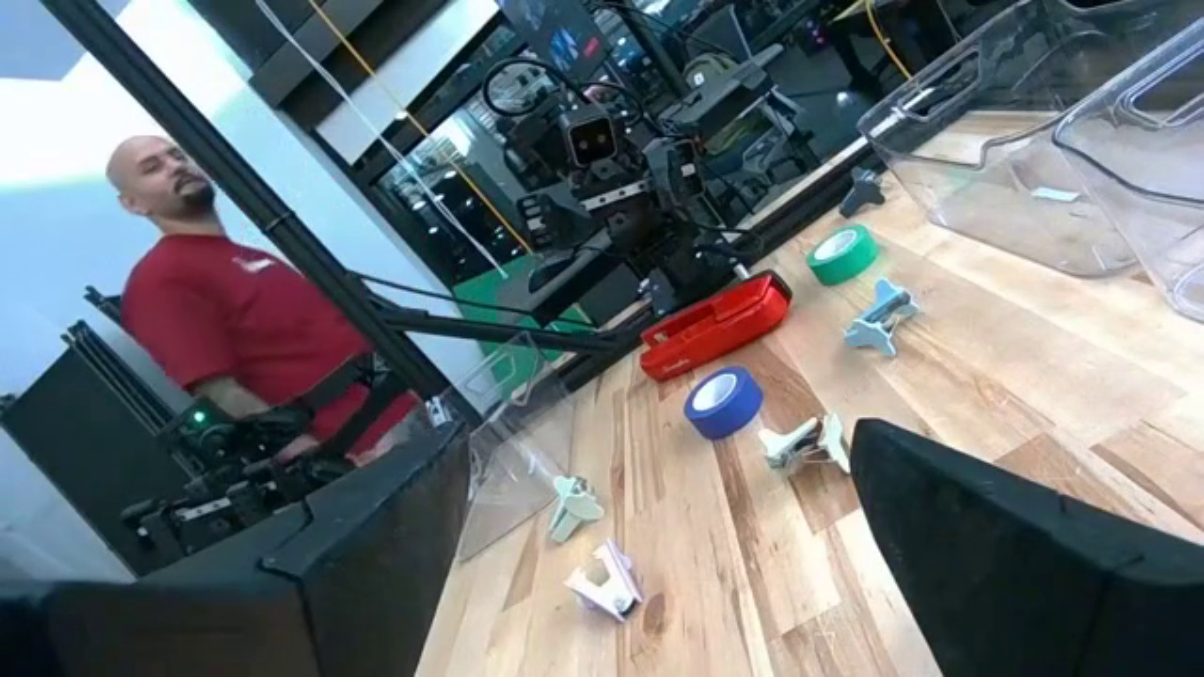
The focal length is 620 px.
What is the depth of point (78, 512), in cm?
260.8
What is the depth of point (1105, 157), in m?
0.276
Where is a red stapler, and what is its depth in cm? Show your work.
Location: (734, 318)
Edge pixels: (640, 364), (788, 290)
Size in pixels = sqrt((788 - 640)^2 + (364 - 290)^2) = 165 px
Physical size: about 17.0 cm
Distance from the camera = focal length * physical size / size in pixels = 620 * 17.0 / 165 = 63.9 cm
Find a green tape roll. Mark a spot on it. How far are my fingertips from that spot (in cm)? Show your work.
Where the fingertips would meet: at (675, 442), depth: about 10.9 cm
Green tape roll: at (841, 256), depth: about 55.1 cm
Ahead = object depth - fingertip depth = 55.1 - 10.9 = 44.2 cm
Right of the fingertips: about 19.3 cm
Down from the fingertips: about -9.2 cm
Straight-line distance = sqrt(ahead^2 + right^2 + down^2) = sqrt(44.2^2 + 19.3^2 + (-9.2)^2) = 49.1 cm
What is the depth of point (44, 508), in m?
2.660
